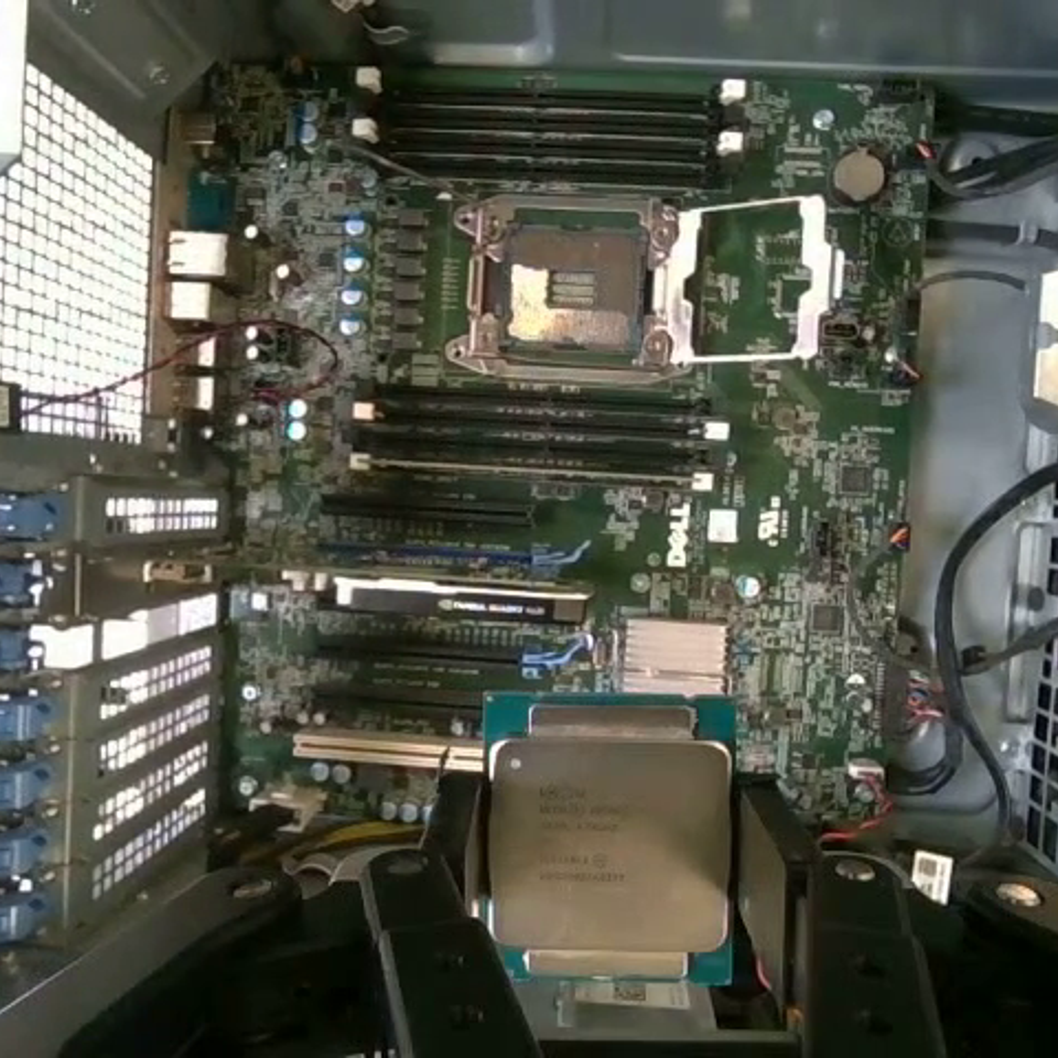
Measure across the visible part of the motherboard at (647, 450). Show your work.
True size ≈ 29.4 cm
Endpoints: (212, 439), (906, 458)
Apparent size = √((906 − 212)² + (458 − 439)²) = 694 px
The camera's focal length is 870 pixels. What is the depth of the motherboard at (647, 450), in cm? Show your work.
Depth = focal length × true size / apparent size = 870 × 29.4 / 694 = 36.9 cm
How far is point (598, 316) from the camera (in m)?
0.36
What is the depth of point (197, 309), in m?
0.35
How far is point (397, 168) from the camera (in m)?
0.36
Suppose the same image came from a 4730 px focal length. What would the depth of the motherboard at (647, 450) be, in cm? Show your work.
Depth = focal length × true size / apparent size = 4730 × 29.4 / 694 = 200.4 cm
